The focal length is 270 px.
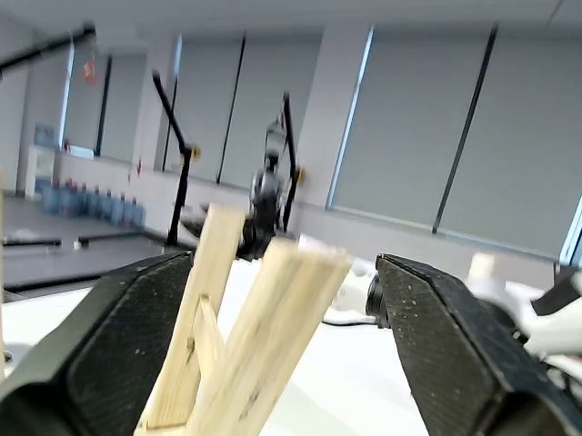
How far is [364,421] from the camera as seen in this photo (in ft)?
1.11

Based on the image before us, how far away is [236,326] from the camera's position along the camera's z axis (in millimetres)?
148

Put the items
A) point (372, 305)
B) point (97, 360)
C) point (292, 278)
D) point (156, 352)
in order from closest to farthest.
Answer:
point (97, 360), point (156, 352), point (292, 278), point (372, 305)

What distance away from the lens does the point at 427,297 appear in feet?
0.22

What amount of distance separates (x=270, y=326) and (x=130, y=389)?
0.271 feet

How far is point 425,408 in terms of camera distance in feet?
0.22

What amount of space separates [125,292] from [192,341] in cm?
20.6

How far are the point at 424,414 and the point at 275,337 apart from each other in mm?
88

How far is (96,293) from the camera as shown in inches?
2.50

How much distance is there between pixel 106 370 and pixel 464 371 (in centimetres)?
7.2

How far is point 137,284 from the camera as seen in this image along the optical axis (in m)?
0.07

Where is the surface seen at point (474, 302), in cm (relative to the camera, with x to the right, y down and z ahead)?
(4.2, 1.5, 6.4)

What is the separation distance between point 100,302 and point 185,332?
20.6 centimetres

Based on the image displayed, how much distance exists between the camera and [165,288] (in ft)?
0.26

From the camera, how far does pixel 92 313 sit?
2.28 inches

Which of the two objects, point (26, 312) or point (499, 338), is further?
point (26, 312)

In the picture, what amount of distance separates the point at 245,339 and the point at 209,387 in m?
0.04

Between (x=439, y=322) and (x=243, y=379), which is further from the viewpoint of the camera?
(x=243, y=379)

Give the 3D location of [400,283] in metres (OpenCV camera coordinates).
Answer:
(0.033, 0.014, 0.082)

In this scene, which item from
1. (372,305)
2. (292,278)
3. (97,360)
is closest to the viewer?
(97,360)

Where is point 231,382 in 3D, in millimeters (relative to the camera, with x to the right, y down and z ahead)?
(-33, 80, 152)

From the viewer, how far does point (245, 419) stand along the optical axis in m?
0.16

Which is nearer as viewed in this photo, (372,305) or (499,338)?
(499,338)
